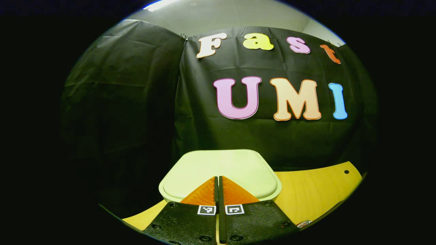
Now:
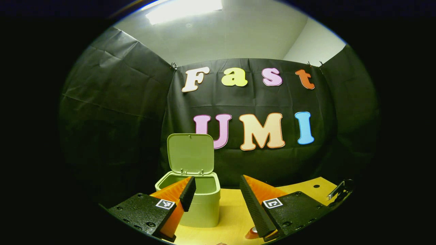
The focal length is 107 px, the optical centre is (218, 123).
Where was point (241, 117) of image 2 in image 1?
[272, 81]
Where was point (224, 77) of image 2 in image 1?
[245, 41]
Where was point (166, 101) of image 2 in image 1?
[179, 70]
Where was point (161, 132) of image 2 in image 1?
[175, 103]
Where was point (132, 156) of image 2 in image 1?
[139, 135]
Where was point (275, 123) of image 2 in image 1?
[310, 90]
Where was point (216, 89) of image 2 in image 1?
[238, 52]
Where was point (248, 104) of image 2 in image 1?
[278, 68]
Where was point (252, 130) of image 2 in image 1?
[287, 96]
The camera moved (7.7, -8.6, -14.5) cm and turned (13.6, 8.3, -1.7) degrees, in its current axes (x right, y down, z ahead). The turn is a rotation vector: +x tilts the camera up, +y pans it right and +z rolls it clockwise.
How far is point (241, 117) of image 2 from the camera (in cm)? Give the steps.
In image 1: (272, 81)
Lens distortion: too large to triangulate
Depth by eye ≈ 77.9 cm
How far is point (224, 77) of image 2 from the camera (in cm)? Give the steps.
In image 1: (245, 41)
Lens distortion: too large to triangulate
Depth by eye ≈ 88.3 cm
